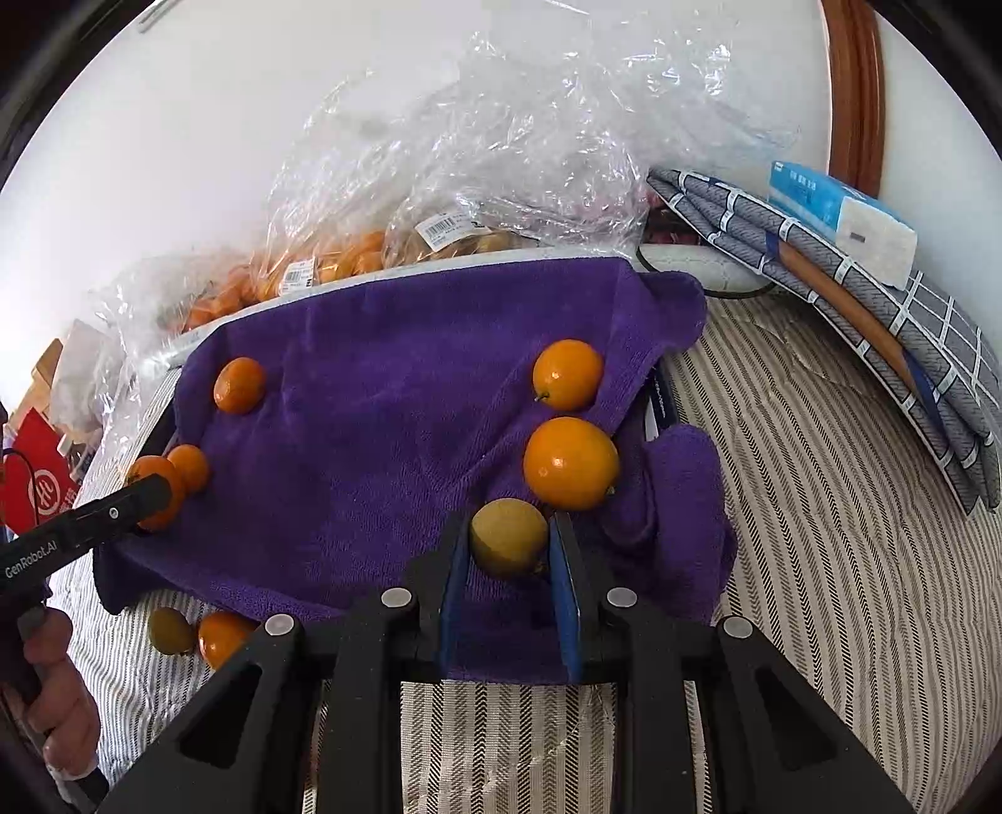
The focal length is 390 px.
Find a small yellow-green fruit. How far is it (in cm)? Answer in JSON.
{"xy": [509, 536], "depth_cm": 10.5}
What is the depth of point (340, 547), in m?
0.15
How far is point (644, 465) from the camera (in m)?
0.14
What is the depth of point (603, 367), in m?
0.17
